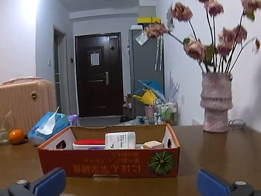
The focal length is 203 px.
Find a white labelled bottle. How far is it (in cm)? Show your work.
Location: (121, 140)
Opposite edges: (105, 141), (136, 140)
Span in the image = sqrt((136 - 105)^2 + (141 - 140)^2) = 31 px
True span ≈ 8.4 cm
Distance from the camera = focal length * true span / span in the image = 203 * 8.4 / 31 = 55.0 cm
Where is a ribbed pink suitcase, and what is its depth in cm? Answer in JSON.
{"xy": [22, 102], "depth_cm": 73.6}
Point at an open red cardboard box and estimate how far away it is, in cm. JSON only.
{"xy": [109, 163], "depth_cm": 43.2}
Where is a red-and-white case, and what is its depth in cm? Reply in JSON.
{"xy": [89, 142], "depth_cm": 60.2}
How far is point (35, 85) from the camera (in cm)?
72.8
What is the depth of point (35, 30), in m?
2.612
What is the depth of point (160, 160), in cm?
42.3
